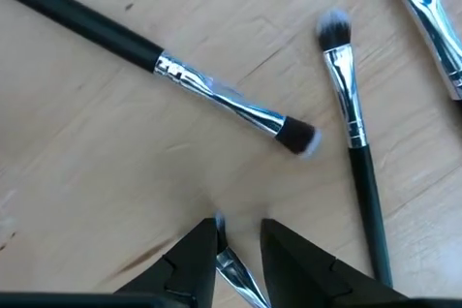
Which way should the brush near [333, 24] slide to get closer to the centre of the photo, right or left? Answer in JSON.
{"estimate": "left"}

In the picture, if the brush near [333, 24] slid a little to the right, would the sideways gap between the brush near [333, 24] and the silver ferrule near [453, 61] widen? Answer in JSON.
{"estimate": "no"}

